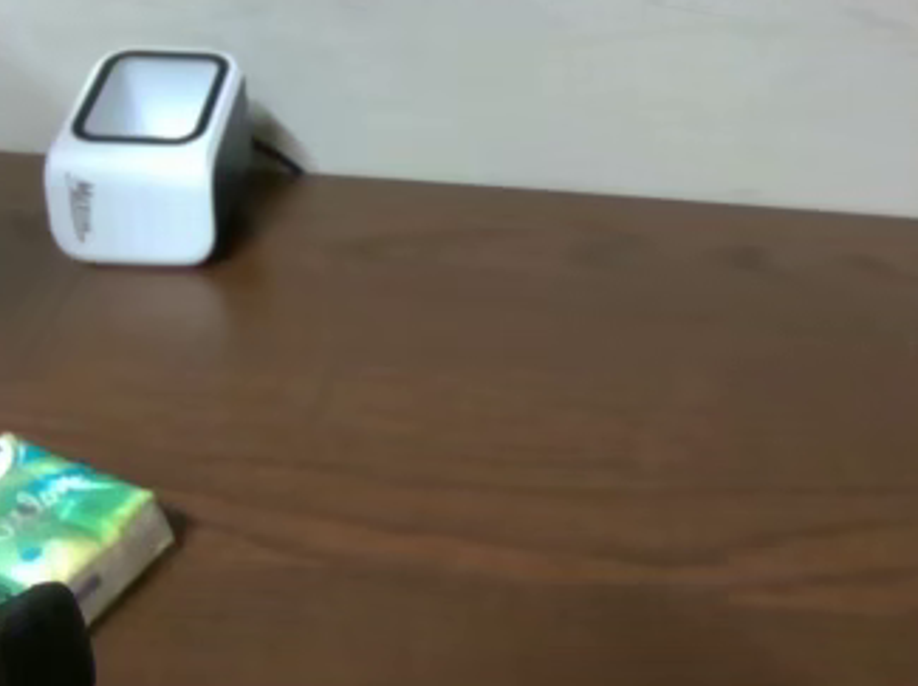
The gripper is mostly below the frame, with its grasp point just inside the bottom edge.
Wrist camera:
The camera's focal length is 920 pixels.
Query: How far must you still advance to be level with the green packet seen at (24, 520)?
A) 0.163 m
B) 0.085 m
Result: A
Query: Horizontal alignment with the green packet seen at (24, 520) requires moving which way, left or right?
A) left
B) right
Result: A
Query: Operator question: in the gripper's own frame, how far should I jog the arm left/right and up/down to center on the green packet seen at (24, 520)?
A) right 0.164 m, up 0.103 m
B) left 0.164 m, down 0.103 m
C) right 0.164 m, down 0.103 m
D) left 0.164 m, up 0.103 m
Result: B
